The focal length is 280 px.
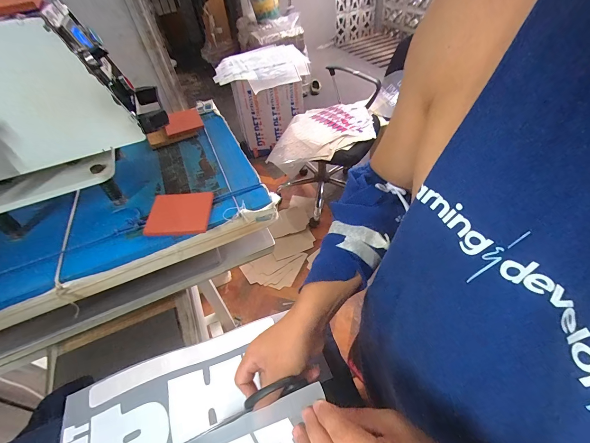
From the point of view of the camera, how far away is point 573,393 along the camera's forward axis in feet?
0.529

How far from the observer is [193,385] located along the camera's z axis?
1.245 feet

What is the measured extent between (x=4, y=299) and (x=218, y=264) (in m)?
0.289

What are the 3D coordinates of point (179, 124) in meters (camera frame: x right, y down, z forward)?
(-0.244, -0.204, 0.601)

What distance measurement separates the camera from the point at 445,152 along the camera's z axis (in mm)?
204

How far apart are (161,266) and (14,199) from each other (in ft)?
0.699

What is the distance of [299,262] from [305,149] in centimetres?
62.3

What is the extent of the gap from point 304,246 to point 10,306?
1394 millimetres

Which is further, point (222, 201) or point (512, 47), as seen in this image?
point (222, 201)

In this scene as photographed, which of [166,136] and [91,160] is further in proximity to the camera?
[166,136]

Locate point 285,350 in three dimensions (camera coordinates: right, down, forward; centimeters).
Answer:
(-1.0, 14.4, 31.8)

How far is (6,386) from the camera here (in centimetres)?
85.3

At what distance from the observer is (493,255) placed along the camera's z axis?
0.190 meters

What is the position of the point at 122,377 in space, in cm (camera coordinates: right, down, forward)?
(-23.6, 21.4, 39.1)

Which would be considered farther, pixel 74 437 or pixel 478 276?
pixel 74 437

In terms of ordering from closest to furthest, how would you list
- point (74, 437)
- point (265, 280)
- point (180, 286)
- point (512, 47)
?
point (512, 47), point (74, 437), point (180, 286), point (265, 280)

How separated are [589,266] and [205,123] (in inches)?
25.56

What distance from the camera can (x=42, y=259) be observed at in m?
0.400

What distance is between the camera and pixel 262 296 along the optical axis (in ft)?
4.887

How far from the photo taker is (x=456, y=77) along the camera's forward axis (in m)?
0.204

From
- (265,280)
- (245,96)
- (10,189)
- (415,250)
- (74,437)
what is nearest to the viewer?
(415,250)

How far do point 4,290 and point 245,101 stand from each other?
6.361ft

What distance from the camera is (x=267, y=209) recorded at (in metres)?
0.451
